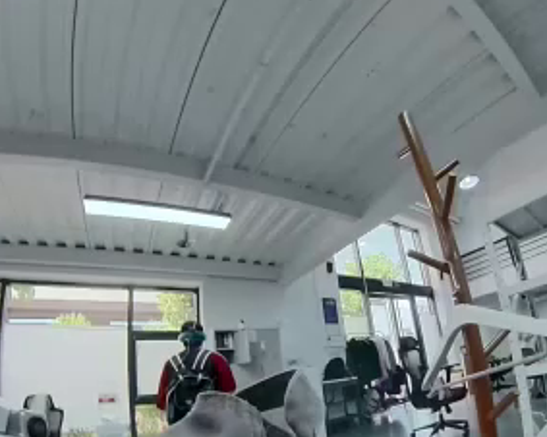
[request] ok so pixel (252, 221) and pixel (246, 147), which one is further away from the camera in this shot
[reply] pixel (252, 221)
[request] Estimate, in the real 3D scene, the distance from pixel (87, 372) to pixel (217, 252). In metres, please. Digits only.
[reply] 2.24
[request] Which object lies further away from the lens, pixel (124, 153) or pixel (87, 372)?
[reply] pixel (87, 372)
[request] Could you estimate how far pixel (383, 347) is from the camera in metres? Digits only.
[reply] 3.92
